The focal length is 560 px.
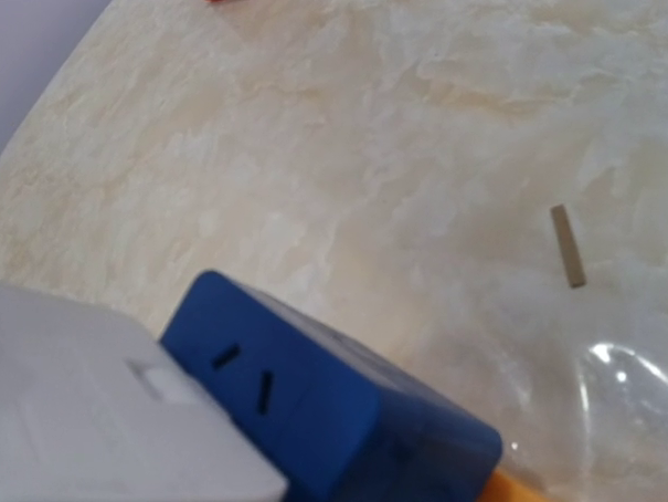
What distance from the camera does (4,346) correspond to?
72mm

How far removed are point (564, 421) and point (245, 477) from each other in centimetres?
11.4

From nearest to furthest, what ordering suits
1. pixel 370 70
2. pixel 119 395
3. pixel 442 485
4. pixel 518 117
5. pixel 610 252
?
pixel 119 395 < pixel 442 485 < pixel 610 252 < pixel 518 117 < pixel 370 70

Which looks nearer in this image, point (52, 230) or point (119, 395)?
point (119, 395)

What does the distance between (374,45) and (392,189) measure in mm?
93

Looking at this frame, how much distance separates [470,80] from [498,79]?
13 millimetres

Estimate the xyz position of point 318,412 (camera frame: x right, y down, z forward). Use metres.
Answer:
(-0.002, 0.026, 0.087)

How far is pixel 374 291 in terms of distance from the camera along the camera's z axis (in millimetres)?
210

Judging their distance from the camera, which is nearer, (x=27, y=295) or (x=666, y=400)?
(x=27, y=295)

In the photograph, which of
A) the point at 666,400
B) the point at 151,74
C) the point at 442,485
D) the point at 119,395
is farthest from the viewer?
the point at 151,74

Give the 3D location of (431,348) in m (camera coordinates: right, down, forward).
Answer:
(0.033, 0.033, 0.186)

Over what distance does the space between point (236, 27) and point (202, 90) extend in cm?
5.4

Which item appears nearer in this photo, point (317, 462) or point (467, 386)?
point (317, 462)

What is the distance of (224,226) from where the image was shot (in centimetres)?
27.5

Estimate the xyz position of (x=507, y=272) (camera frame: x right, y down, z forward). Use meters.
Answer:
(0.058, 0.007, 0.184)

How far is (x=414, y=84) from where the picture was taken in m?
0.247

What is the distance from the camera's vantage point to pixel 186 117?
0.346 m

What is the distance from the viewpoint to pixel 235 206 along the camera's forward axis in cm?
27.7

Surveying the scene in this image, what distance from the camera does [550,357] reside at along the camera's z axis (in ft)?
0.535

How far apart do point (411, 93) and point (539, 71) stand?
0.058 m

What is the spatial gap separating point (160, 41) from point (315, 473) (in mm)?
425

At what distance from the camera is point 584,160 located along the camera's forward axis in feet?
0.606

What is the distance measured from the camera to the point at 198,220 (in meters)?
0.290
